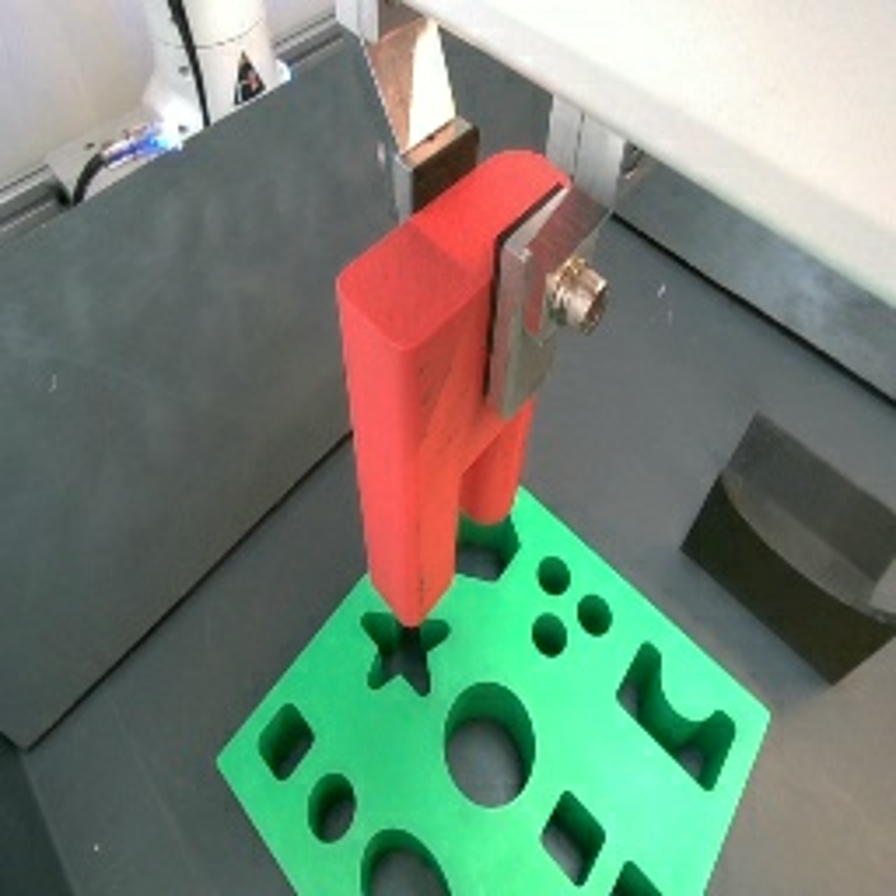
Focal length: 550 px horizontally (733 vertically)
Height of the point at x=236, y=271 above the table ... 10.9 centimetres
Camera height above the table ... 37.5 centimetres
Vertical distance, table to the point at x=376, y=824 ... 4.9 centimetres
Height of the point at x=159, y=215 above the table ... 14.9 centimetres
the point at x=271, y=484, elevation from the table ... 1.6 centimetres
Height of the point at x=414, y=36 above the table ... 31.9 centimetres
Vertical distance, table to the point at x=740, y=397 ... 0.0 centimetres
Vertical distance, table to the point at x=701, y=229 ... 2.8 centimetres
